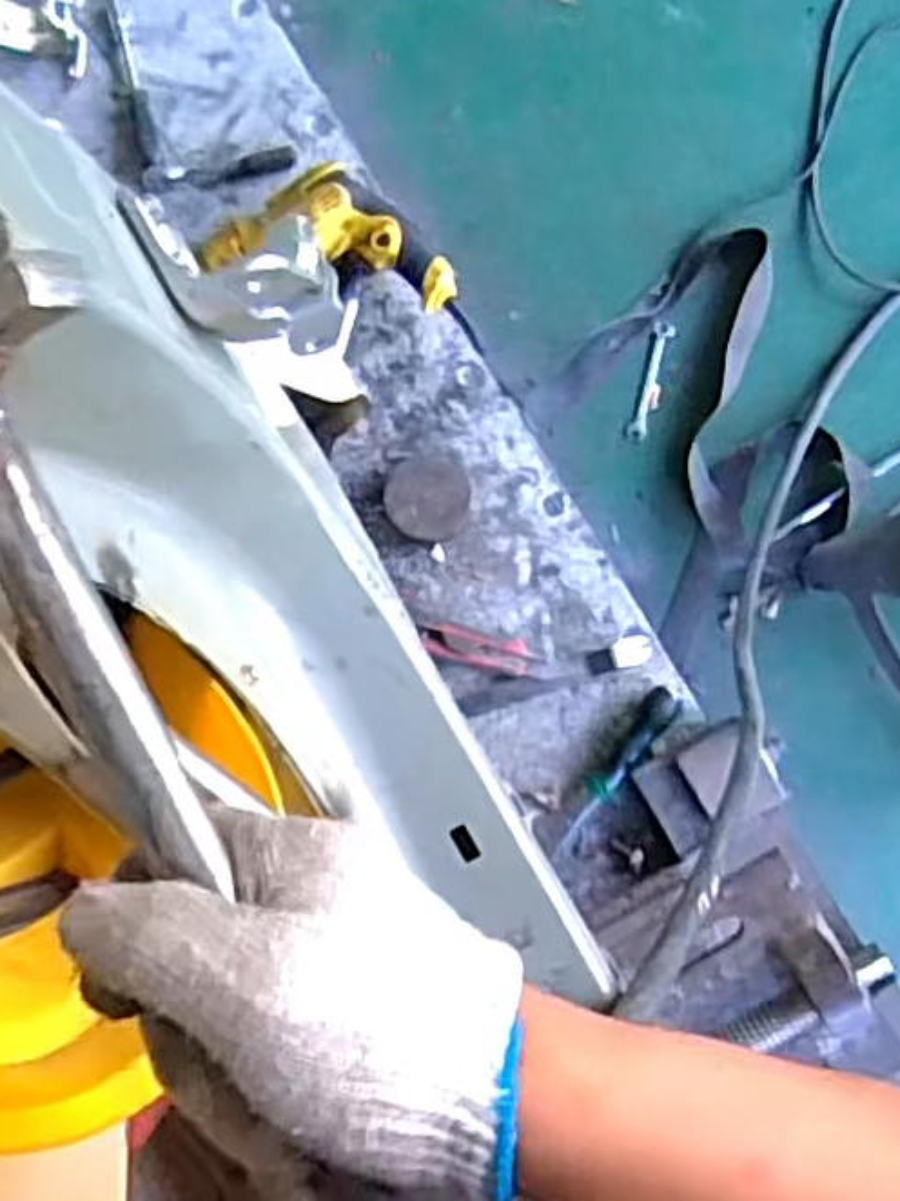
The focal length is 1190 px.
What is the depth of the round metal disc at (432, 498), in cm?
111.4
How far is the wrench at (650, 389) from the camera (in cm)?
162.0
